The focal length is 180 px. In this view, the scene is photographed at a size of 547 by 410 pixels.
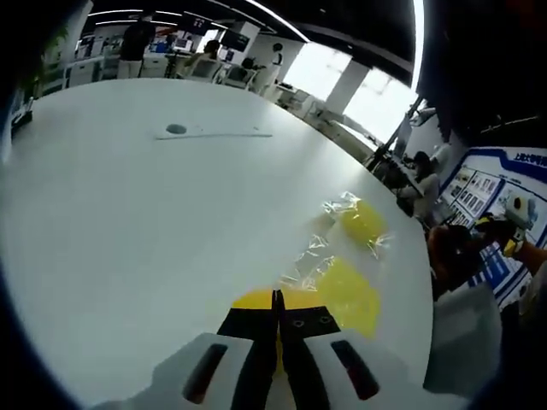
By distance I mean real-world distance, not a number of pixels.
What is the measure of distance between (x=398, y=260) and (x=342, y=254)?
0.18 metres

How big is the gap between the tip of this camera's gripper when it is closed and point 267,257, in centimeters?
5.2

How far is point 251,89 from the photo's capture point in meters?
2.89

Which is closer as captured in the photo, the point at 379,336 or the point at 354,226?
the point at 379,336

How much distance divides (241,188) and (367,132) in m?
4.74

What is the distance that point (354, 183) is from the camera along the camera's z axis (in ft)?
1.58

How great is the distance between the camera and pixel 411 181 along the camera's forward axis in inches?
26.11

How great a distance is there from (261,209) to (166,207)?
4.50 inches

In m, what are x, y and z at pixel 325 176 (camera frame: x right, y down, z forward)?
(0.111, -0.067, 0.406)

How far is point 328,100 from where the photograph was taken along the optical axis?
418.8 centimetres

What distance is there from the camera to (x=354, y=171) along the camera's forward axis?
22.82 inches

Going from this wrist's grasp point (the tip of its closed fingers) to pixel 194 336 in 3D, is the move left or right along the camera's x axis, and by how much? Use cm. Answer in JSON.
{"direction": "left", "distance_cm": 5.6}

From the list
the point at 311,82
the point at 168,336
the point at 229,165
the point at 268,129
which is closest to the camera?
the point at 168,336

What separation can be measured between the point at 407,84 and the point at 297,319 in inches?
207.36

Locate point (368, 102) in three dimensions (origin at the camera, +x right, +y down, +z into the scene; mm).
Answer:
(2353, -2655, 3668)

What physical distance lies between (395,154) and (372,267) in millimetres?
769

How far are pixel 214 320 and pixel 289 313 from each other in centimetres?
7.2

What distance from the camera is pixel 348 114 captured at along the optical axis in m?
4.06

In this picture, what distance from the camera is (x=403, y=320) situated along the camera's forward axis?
7.14 inches

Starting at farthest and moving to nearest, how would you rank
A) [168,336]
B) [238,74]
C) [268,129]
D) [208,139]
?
[238,74]
[268,129]
[208,139]
[168,336]

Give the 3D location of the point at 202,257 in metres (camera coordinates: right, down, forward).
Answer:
(-0.065, 0.045, 0.143)

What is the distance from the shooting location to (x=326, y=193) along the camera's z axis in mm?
341

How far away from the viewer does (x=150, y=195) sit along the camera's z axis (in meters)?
0.16

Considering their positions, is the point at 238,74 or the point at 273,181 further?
the point at 238,74

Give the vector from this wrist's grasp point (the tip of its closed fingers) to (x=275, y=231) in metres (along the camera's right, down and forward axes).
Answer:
(0.001, -0.021, 0.084)

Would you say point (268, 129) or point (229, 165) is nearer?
point (229, 165)

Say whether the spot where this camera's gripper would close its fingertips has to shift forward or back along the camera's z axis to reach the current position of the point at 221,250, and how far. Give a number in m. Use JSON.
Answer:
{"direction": "forward", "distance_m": 0.033}
